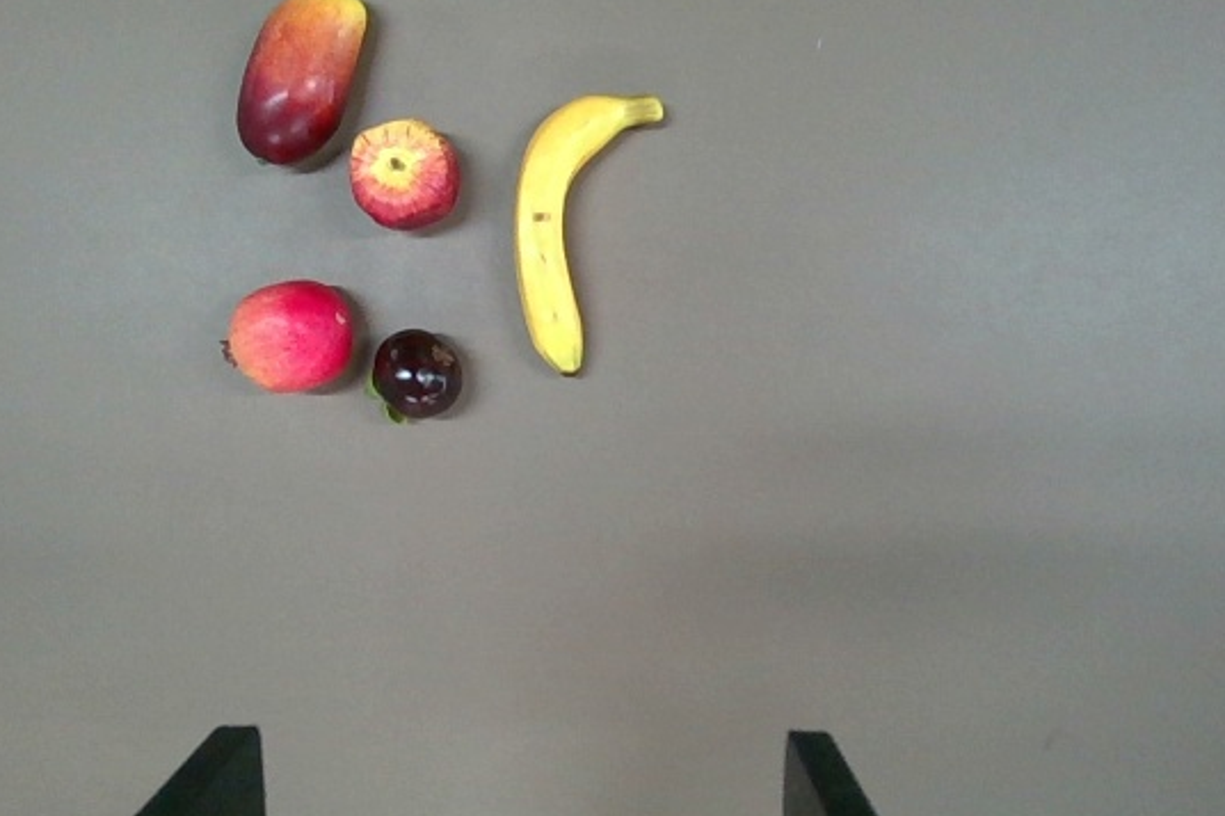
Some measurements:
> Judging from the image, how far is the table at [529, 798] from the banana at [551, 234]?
41.8 centimeters
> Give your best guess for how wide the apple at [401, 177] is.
6.9 centimeters
